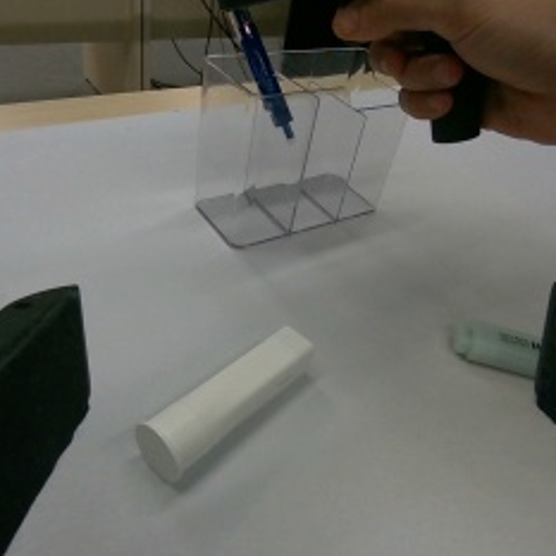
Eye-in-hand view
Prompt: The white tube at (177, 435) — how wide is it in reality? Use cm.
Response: 2.2 cm

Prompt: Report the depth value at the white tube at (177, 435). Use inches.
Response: 7.8 in

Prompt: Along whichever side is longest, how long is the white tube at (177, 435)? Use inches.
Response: 3.5 in

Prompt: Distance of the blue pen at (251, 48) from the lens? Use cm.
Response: 27.3 cm

